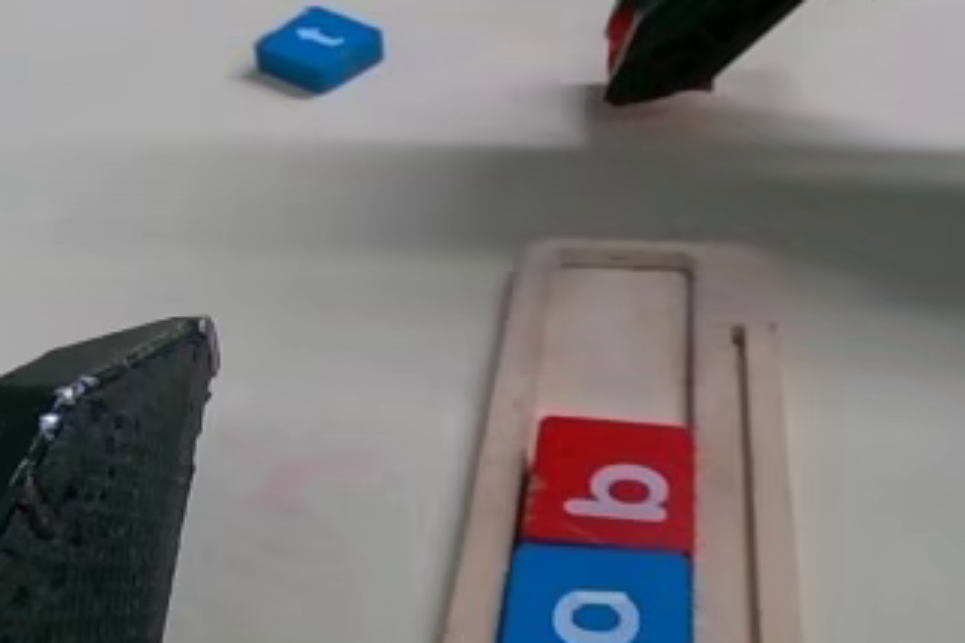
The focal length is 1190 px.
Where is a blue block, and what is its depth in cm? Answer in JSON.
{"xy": [595, 626], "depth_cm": 19.3}
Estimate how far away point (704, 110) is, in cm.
35.9
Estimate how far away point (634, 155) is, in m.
0.34
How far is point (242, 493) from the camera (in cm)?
23.8
